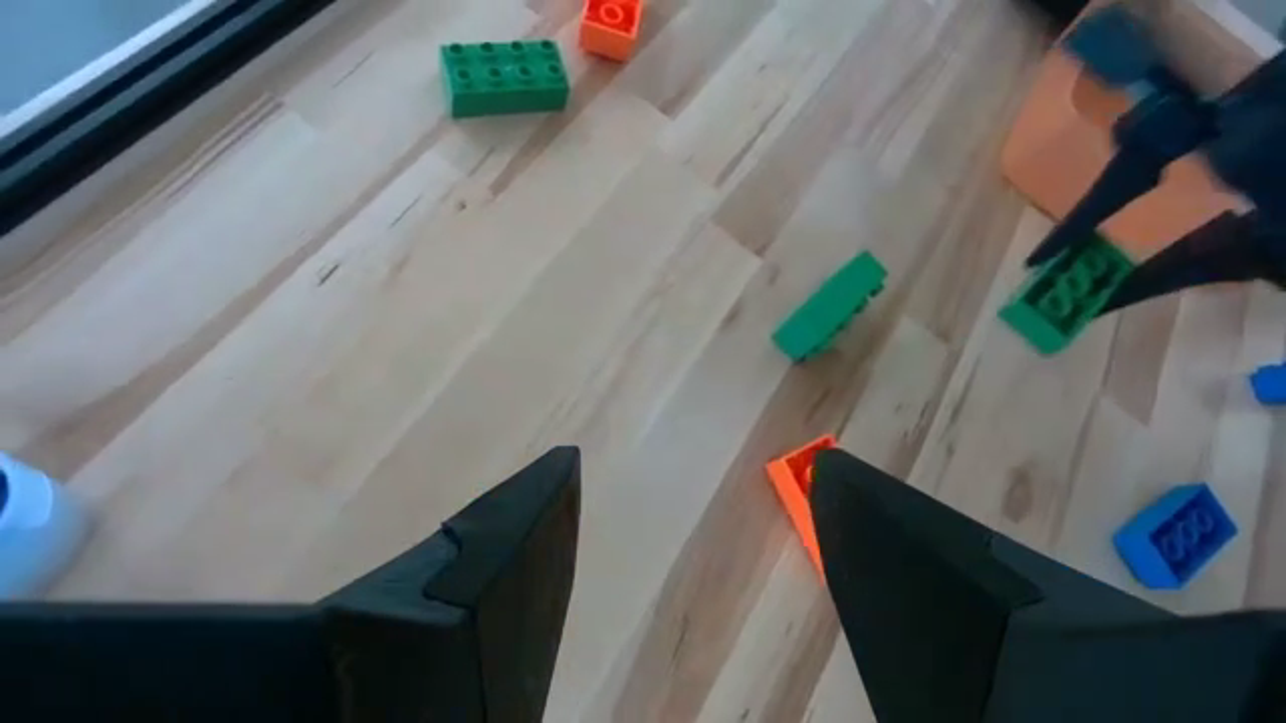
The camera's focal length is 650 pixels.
**would the green block @ (503,77) be more than 7.7 cm across
Yes or no?**
No.

**Give an estimate of the overall length of the green block @ (503,77).**
Around 6.6 cm, longest side.

**Estimate the distance that separates the green block @ (503,77) and the blue block @ (1176,533).**
My estimate is 45.0 cm.

**So how far away from us is the green block @ (503,77) in this picture?**
Around 34.6 cm.

